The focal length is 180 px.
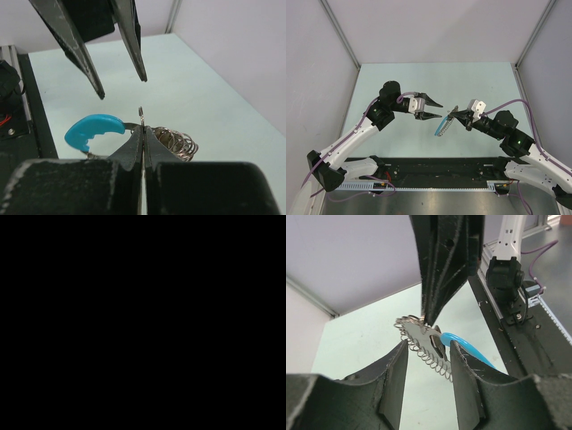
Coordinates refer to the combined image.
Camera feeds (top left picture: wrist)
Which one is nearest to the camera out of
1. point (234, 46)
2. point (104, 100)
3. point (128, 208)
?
point (128, 208)

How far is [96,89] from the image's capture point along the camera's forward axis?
0.489ft

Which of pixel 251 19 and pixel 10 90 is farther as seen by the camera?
pixel 251 19

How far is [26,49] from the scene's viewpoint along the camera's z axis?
2.231ft

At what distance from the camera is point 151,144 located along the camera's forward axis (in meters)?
0.099

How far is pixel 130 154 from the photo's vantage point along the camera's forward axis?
0.085 metres

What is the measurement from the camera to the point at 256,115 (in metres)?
0.659

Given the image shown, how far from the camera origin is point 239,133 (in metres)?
0.586

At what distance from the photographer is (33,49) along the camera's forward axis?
2.271 feet

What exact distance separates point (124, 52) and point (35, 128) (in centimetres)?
45.9

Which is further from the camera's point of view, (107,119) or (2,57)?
(2,57)

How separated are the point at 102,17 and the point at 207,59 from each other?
0.742 metres

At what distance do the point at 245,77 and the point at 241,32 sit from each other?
0.557 feet

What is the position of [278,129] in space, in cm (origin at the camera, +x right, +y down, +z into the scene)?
(48.7, 7.6, 63.2)

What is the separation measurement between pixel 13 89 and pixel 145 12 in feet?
2.147

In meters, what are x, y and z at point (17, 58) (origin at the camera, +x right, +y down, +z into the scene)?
(-0.453, -0.176, 0.612)

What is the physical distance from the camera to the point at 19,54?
2.234 feet
